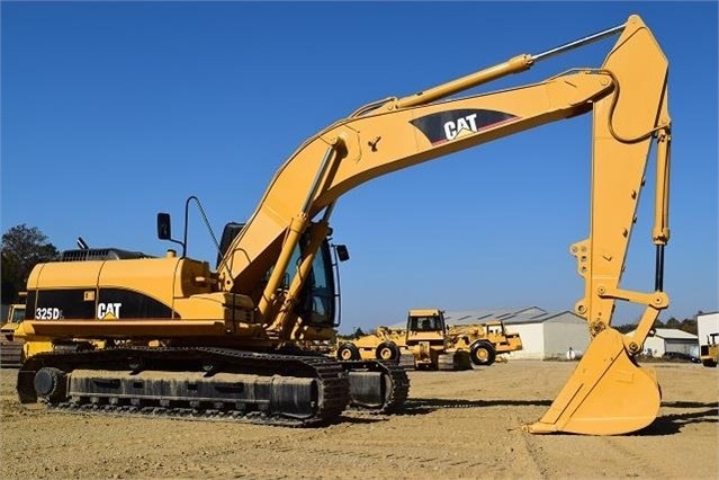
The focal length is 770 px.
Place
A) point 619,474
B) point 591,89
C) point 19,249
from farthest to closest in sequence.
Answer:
1. point 19,249
2. point 591,89
3. point 619,474

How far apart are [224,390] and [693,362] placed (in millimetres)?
54838

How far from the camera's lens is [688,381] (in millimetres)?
23500

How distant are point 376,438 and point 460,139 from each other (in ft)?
14.7

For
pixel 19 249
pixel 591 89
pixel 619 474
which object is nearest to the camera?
pixel 619 474

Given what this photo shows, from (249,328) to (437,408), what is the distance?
3.70 meters

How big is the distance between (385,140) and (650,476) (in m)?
6.38

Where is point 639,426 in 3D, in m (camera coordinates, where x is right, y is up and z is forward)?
(3.28, -2.18, 8.97)

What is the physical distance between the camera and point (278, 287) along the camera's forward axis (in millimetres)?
12047

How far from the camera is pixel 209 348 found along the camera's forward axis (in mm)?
11281

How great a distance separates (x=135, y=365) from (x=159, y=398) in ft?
2.48

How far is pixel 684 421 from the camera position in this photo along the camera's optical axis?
414 inches

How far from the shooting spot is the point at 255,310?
1200 cm

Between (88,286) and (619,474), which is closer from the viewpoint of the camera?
(619,474)

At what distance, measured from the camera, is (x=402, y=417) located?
1156cm

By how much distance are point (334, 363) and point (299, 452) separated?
2.97 metres

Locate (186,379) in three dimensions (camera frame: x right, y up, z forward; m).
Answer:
(-2.60, -2.08, 11.48)

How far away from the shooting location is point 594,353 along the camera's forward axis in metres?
9.41

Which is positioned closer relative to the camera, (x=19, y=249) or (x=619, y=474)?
(x=619, y=474)

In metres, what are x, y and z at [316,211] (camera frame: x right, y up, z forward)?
(-0.67, 0.45, 12.09)

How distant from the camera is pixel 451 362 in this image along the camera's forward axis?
32.1 metres

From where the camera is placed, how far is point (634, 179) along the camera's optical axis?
32.9 feet
